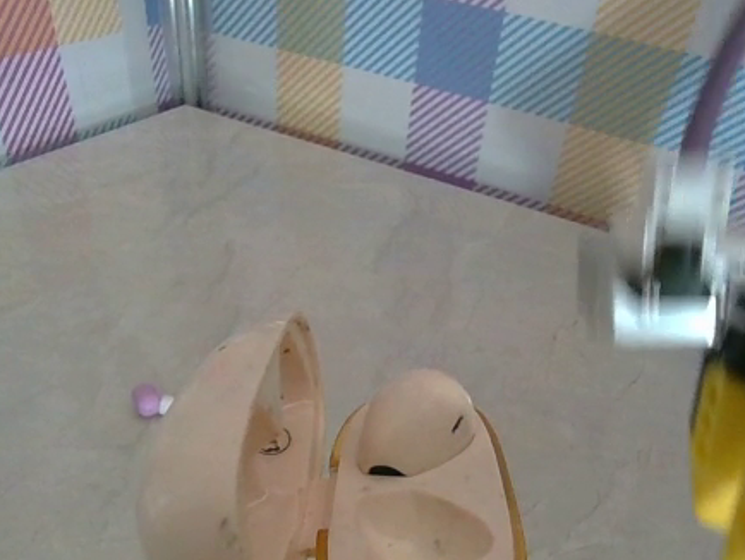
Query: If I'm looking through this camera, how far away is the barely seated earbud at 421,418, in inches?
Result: 3.4
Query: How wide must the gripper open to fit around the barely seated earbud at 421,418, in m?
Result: 0.014
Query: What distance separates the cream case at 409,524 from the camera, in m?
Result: 0.078
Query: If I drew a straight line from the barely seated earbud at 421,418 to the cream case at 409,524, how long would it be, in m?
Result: 0.014
